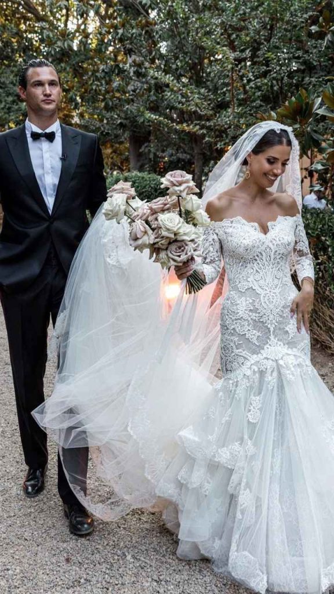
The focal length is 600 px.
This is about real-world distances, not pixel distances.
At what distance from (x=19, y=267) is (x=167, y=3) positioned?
739cm

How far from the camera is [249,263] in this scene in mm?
2967

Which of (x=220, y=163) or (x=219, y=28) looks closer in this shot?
(x=220, y=163)

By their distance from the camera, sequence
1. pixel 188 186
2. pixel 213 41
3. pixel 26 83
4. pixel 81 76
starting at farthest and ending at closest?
pixel 81 76
pixel 213 41
pixel 26 83
pixel 188 186

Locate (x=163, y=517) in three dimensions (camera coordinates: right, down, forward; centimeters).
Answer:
(-2, 112, 306)

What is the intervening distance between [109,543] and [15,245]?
163 cm

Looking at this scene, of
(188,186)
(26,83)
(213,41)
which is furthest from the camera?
(213,41)

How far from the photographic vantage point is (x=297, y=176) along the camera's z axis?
337 centimetres

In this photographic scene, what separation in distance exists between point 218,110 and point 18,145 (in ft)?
24.1

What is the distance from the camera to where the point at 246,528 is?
2.63 m

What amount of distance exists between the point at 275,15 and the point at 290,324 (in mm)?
6063

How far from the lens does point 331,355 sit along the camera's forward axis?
242 inches

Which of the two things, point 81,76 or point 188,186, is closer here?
point 188,186

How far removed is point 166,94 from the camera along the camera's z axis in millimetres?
10062

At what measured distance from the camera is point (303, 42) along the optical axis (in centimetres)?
786

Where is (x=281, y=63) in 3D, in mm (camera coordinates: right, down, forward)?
(1528, -3114, 8000)

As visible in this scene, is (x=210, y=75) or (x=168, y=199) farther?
(x=210, y=75)

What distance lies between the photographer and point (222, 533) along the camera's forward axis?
2.75 m

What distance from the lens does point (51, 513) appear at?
3395 millimetres

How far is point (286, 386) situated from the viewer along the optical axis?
2.82m

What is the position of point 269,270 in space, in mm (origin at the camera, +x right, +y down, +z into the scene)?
(505, -130, 2957)

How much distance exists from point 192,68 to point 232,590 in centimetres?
958

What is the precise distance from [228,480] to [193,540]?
1.02 feet
